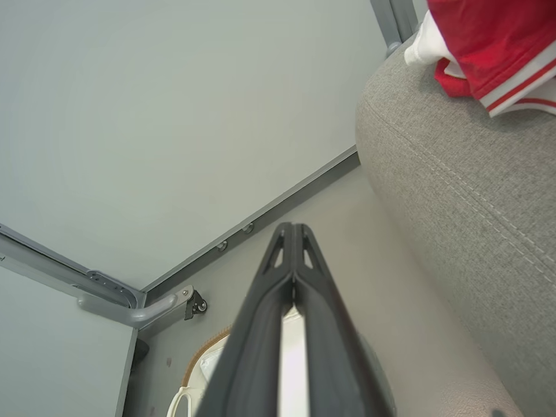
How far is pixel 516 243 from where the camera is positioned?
164 mm

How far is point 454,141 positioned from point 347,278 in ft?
1.37

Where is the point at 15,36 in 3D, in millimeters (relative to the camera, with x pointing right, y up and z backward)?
(-441, 289, -455)

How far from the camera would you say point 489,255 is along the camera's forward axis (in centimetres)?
18.1

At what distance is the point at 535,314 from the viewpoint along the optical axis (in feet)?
0.51

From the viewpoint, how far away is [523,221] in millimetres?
162

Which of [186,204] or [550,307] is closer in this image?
[550,307]

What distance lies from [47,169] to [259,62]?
51.1 centimetres

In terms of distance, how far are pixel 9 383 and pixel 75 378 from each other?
0.12m

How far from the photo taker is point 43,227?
2.281 feet

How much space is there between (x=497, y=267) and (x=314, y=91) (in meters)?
0.53

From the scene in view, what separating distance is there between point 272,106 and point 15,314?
69.1 cm

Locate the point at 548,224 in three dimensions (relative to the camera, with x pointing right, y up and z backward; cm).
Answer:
(15.1, -0.9, -15.1)

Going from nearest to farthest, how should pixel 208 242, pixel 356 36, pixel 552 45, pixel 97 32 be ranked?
1. pixel 552 45
2. pixel 97 32
3. pixel 356 36
4. pixel 208 242

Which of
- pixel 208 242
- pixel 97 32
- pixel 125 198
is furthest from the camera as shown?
pixel 208 242

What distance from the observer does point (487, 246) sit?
0.601 ft

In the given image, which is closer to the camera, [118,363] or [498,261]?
[498,261]

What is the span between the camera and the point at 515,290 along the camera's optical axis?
16.6 centimetres

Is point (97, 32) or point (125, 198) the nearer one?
point (97, 32)

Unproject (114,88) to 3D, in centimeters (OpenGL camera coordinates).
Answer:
(-31.2, 23.0, -53.7)

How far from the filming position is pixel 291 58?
56.3 cm

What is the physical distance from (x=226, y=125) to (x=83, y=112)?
0.918 feet

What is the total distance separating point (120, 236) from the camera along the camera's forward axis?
75.4 cm
